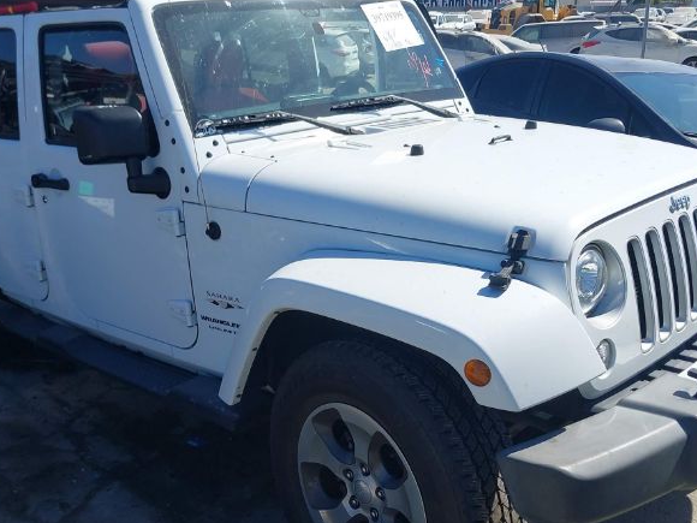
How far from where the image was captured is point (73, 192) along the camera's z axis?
3665 millimetres

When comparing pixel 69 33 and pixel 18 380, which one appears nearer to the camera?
pixel 69 33

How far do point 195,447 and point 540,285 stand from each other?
2104 millimetres

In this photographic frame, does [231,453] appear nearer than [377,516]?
No

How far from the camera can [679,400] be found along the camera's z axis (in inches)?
90.3

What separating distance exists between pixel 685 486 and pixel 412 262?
1016 mm

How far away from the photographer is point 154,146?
10.4 ft

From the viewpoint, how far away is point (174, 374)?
11.4ft

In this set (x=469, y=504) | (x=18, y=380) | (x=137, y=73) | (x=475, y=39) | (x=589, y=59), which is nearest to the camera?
(x=469, y=504)

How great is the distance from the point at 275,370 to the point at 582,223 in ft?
4.27

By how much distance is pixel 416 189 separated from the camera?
268 centimetres

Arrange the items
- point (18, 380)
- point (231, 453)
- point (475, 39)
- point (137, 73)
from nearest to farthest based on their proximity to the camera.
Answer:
point (137, 73) → point (231, 453) → point (18, 380) → point (475, 39)

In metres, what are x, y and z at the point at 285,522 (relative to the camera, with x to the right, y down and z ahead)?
(-0.26, 1.08, 3.35)

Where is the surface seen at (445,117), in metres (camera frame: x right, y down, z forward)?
(0.47, -0.69, 3.96)

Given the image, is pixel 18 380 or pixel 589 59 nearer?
pixel 18 380

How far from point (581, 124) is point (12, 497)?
4687mm

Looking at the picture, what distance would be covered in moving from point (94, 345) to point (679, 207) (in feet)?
8.68

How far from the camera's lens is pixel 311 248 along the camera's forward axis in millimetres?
2785

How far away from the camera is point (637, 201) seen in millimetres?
2583

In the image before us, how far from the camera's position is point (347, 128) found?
11.2ft

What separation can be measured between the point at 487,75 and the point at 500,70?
127 millimetres

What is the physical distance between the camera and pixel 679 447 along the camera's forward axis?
7.16 feet

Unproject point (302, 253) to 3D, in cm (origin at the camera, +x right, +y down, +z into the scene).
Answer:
(-16, -3, 281)
